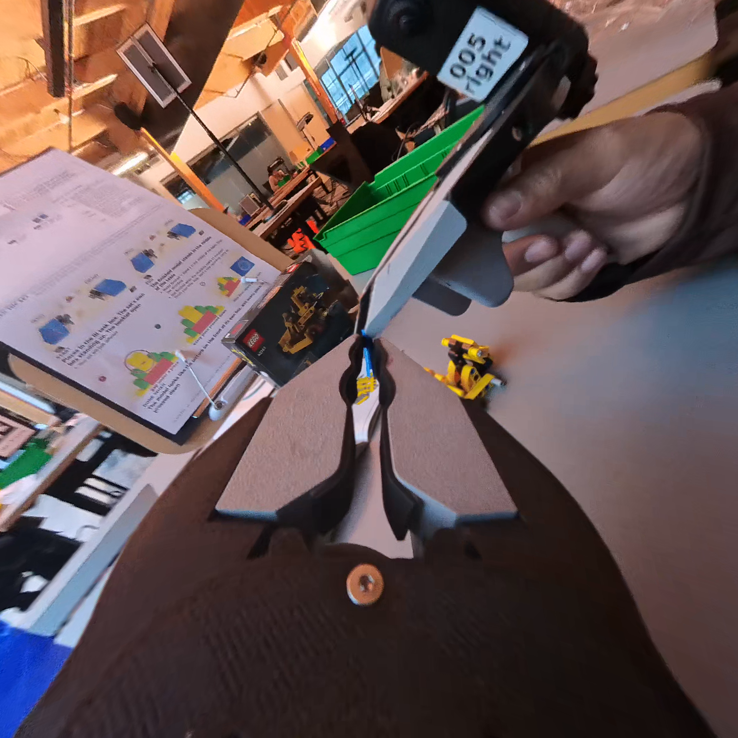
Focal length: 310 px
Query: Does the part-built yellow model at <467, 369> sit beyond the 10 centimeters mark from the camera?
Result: yes
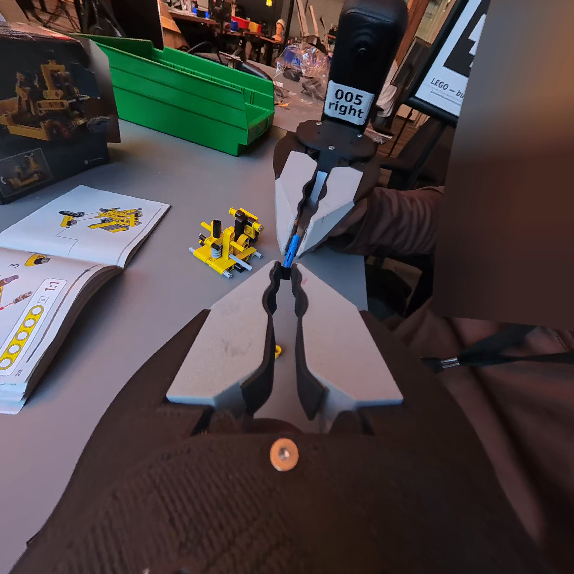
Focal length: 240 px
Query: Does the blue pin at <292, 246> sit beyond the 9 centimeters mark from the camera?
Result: yes
